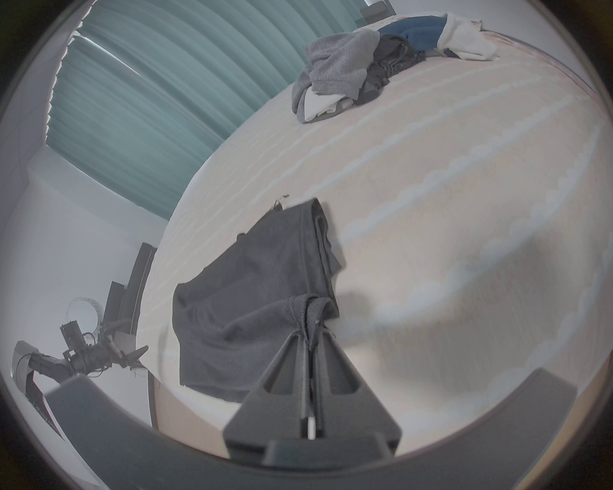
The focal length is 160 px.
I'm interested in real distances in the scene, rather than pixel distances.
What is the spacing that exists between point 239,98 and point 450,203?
5.397 feet

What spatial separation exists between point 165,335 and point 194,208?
451mm

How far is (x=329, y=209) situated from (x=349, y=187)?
3.1cm

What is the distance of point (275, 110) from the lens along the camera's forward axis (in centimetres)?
55.6

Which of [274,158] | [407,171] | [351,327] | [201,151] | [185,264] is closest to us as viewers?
[351,327]

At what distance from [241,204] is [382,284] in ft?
0.919

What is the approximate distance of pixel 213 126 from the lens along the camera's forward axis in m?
1.184

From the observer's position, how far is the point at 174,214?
950 millimetres

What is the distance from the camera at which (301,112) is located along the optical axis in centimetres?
28.7

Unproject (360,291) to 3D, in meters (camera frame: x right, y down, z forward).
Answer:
(0.041, 0.034, 0.117)

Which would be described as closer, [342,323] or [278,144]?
[342,323]

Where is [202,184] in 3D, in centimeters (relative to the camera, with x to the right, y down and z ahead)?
(-50.1, -29.2, 69.1)

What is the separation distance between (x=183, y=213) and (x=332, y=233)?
2.815ft

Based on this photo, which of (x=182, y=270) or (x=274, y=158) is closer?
(x=274, y=158)

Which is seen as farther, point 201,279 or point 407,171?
point 201,279

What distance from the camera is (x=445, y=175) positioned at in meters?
0.108

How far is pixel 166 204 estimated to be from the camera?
1837mm

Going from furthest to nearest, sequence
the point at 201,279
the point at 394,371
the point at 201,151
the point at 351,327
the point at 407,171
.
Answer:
the point at 201,151 > the point at 201,279 > the point at 407,171 > the point at 351,327 > the point at 394,371

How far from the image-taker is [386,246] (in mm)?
120

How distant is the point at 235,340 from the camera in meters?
0.152

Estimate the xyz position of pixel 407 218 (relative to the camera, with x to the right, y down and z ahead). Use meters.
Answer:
(0.079, -0.021, 0.117)

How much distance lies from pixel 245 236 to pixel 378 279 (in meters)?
0.163

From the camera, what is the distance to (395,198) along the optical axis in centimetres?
13.0
